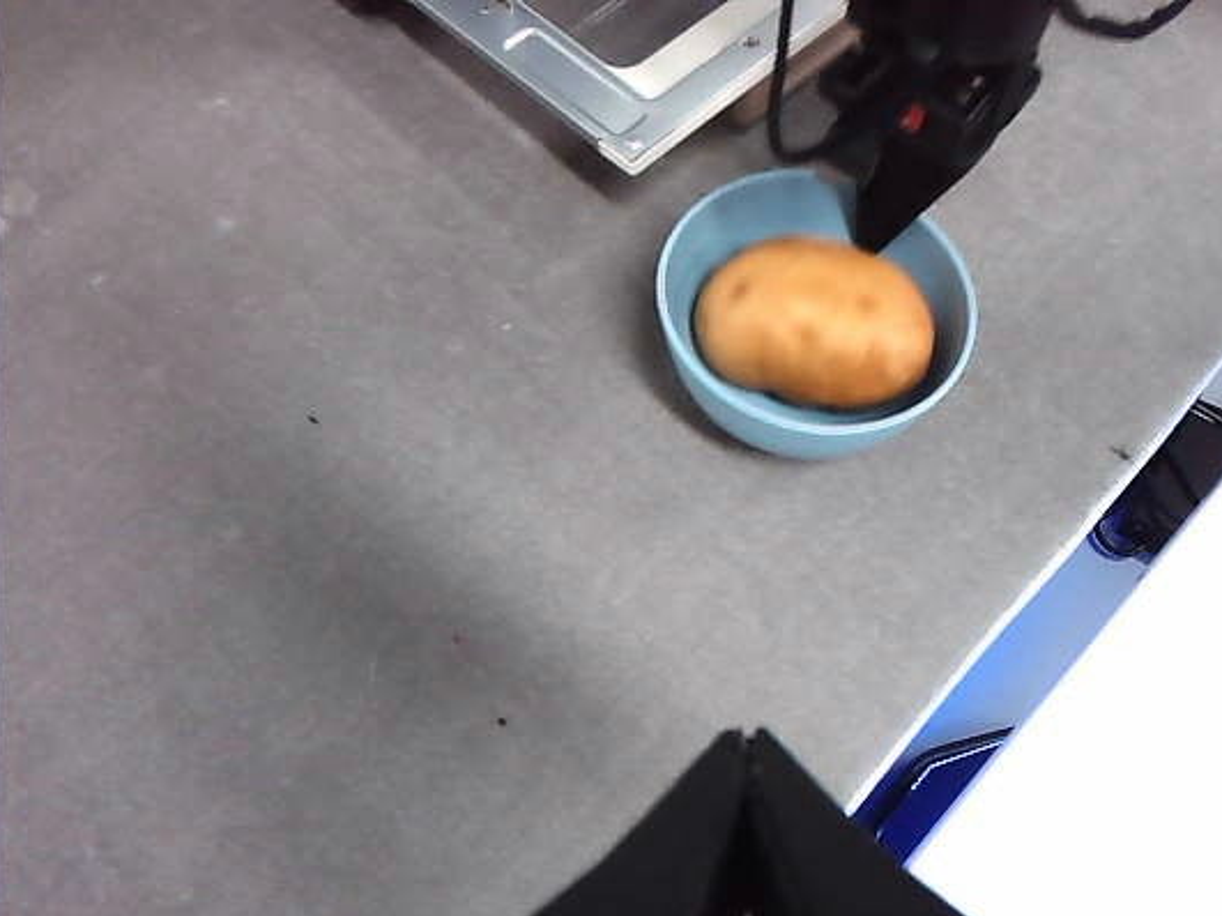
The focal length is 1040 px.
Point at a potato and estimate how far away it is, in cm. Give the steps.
Location: (806, 321)
Edge pixels: (696, 322), (933, 322)
Span in pixels = 933 − 696 = 237 px
Actual span ≈ 9.3 cm
Distance = focal length × actual span ÷ span in pixels = 1040 × 9.3 ÷ 237 = 40.8 cm
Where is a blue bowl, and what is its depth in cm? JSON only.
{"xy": [785, 201], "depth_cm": 41.9}
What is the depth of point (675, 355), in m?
0.394
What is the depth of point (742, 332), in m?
0.397
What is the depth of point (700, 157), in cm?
47.7
